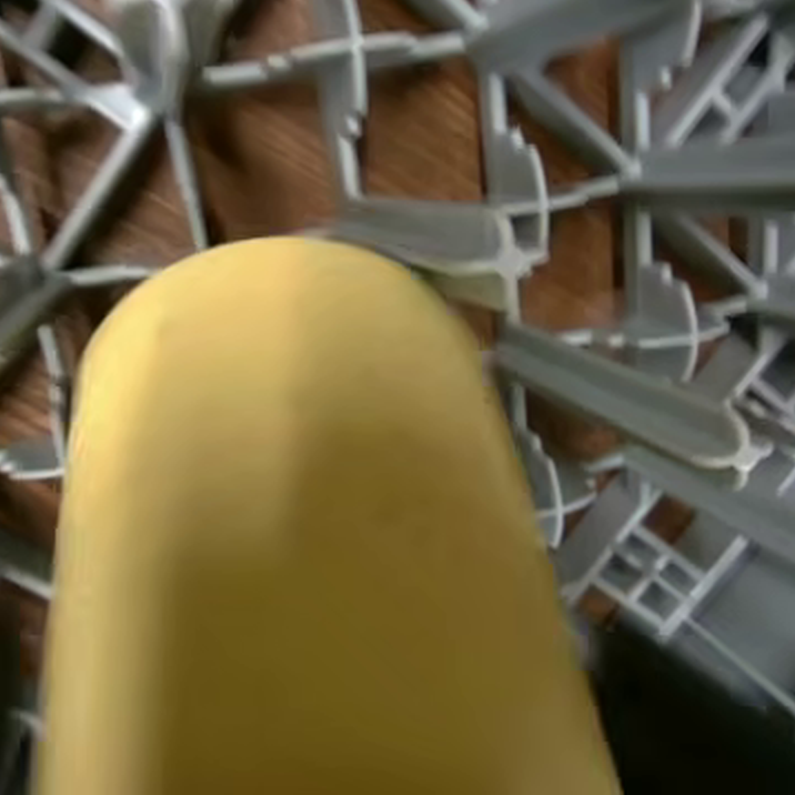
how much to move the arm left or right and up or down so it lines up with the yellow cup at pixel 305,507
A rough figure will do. I'd say 0 centimetres to the right and 3 centimetres up.
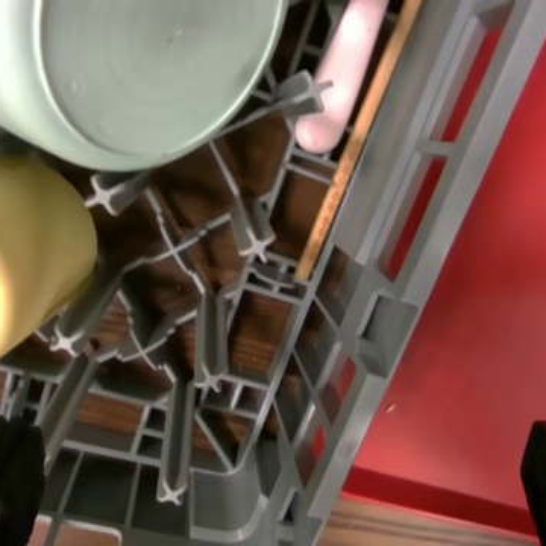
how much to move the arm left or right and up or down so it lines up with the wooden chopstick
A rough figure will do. I'd say 3 centimetres to the right and 2 centimetres up.
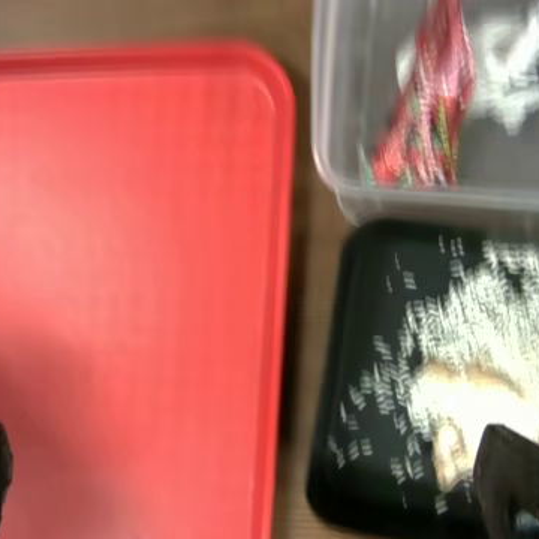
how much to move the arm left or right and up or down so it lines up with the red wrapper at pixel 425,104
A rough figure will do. I'd say 10 centimetres to the right and 4 centimetres up.
